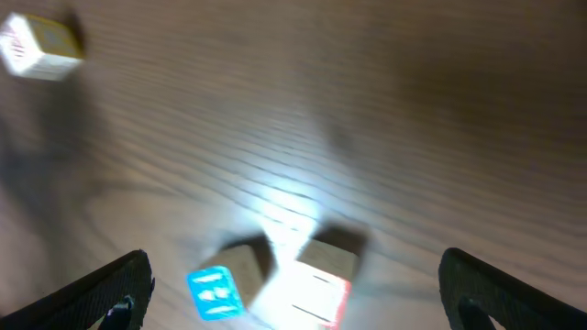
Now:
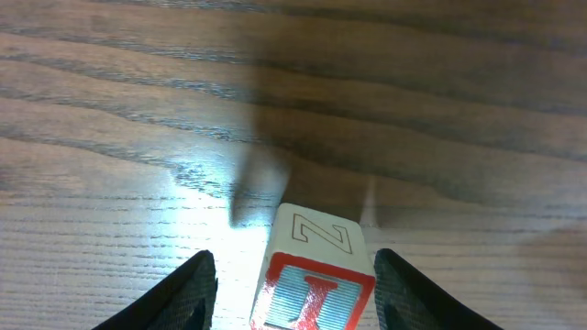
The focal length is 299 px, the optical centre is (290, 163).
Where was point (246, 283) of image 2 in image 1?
out of view
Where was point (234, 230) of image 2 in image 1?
out of view
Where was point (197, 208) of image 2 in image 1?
out of view
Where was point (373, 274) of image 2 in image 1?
on the gripper
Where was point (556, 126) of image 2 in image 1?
out of view
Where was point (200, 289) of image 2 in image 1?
on the gripper
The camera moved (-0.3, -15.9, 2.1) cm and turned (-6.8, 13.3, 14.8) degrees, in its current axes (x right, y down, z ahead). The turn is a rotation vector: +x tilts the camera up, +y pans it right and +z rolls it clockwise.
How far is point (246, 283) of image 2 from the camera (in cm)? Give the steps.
In image 1: out of view, so can't triangulate
Depth ≈ 11.9 cm
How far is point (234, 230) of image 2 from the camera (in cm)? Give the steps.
In image 1: out of view, so can't triangulate
Depth ≈ 11.2 cm
